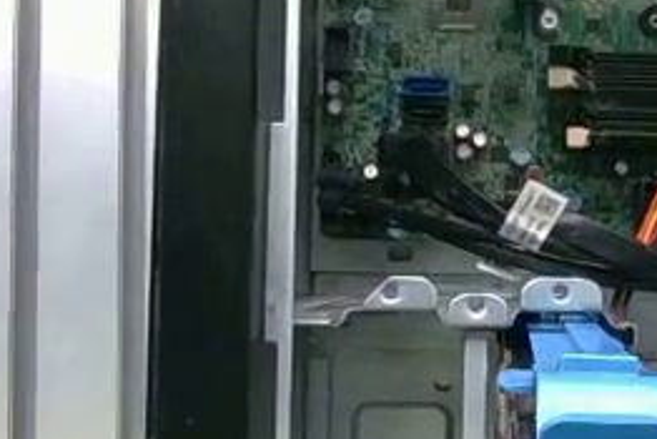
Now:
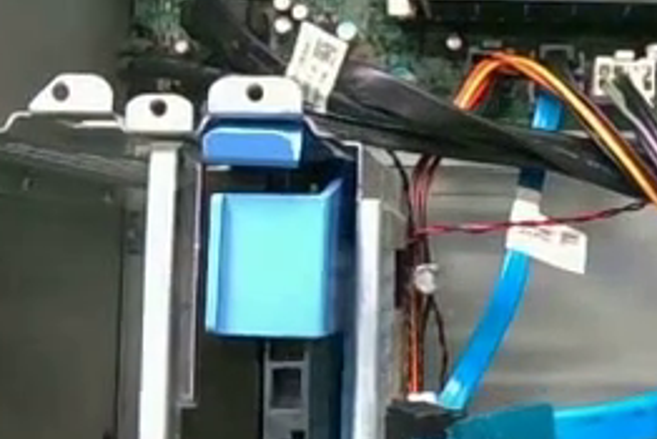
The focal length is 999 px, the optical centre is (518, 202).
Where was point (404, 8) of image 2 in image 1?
[583, 141]
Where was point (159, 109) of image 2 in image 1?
[476, 306]
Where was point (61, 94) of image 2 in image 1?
[391, 293]
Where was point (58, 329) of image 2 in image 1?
out of view
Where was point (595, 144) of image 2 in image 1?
out of view
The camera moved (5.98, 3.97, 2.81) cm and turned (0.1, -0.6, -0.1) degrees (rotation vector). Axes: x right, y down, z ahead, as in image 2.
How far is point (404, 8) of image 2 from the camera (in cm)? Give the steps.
Match in image 1: (583, 141)
Lens distortion: small
Corrected for the turn = (583, 141) rotated by (-0.1, 0.6, 0.1) degrees = (594, 143)
Parallax in x = 594 − 404 = 190 px
Pixels from centre = 594 − 518 = 76 px
Depth = (focal length × move right − pixels from centre × move ahead) / parallax = (999 × 5.98 − 76 × 2.81) / 190 = (5974.02 − 213.56) / 190 = 5760.46 / 190 = 30.3 cm
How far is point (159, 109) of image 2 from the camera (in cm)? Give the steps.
Match in image 1: (476, 306)
Lens distortion: small
Corrected for the turn = (476, 306) rotated by (-0.1, 0.6, 0.1) degrees = (486, 308)
Parallax in x = 486 − 159 = 327 px
Pixels from centre = 486 − 518 = -32 px
Depth = (focal length × move right − pixels from centre × move ahead) / parallax = (999 × 5.98 − (-32) × 2.81) / 327 = (5974.02 − (-89.92)) / 327 = 6063.94 / 327 = 18.5 cm
